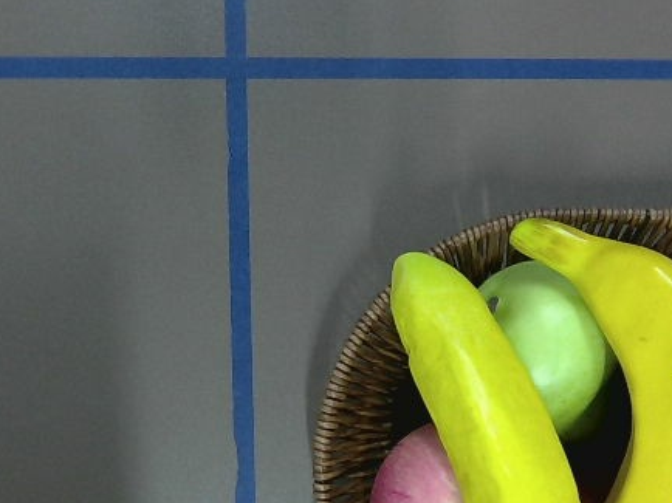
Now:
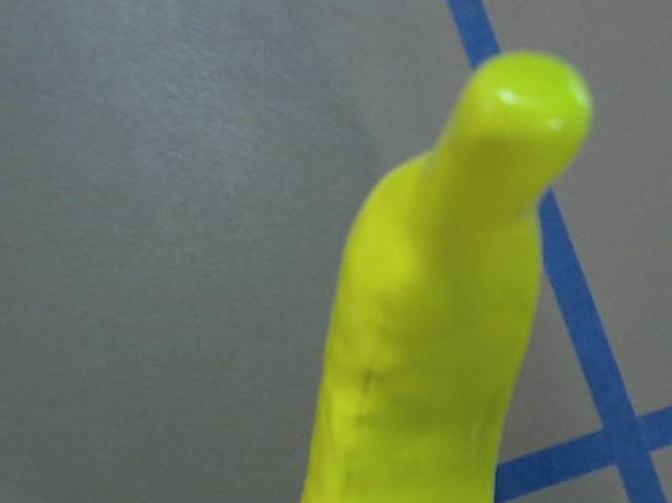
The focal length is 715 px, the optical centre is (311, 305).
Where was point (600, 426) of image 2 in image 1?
[225, 57]
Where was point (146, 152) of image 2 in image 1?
out of view
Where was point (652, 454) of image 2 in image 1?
[249, 81]
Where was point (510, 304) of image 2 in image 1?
out of view
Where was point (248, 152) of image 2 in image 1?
out of view
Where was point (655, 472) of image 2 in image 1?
[247, 92]
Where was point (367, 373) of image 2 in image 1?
out of view
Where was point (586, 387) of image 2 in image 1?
[224, 33]
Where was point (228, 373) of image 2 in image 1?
out of view
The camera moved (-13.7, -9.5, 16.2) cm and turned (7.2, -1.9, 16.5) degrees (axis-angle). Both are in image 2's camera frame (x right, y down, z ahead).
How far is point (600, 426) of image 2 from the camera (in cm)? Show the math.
In image 1: (225, 57)
Lens distortion: small
Corrected for the turn = (225, 57) rotated by (-7.2, 1.9, -16.5) degrees = (199, 183)
Parallax in x = 199 − 600 = -401 px
Pixels from centre = 199 − 311 = -112 px
Depth = (focal length × move right − pixels from centre × move ahead) ÷ parallax = (715 × (-13.7) − (-112) × 16.2) ÷ (-401) = (-9795.5 − (-1814.4)) ÷ (-401) = -7981.1 ÷ (-401) = 19.9 cm
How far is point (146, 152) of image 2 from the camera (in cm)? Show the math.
In image 1: out of view, so can't triangulate
Depth by eye ≈ 20.3 cm
